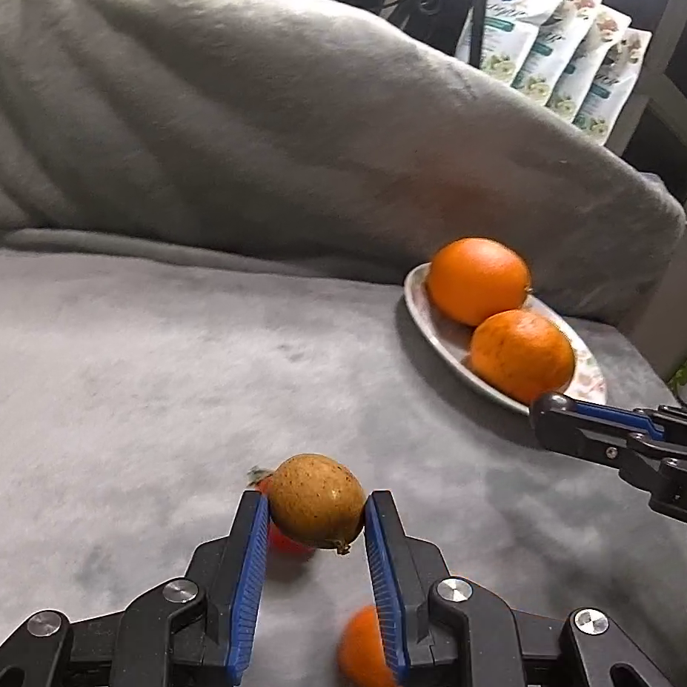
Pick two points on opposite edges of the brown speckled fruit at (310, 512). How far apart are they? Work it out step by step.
Real size ≈ 2.4 cm
Endpoints: (306, 545), (319, 455)
Size in the image = √((319 − 306)² + (545 − 455)²) = 91 px
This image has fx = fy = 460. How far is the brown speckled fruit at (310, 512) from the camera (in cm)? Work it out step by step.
Depth = focal length × real size ÷ size in the image = 460 × 2.4 ÷ 91 = 12.1 cm
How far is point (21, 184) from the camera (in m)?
0.235
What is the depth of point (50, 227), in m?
0.268
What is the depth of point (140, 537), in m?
0.163
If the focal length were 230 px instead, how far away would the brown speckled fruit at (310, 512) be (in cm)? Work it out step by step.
Depth = focal length × real size ÷ size in the image = 230 × 2.4 ÷ 91 = 6.1 cm
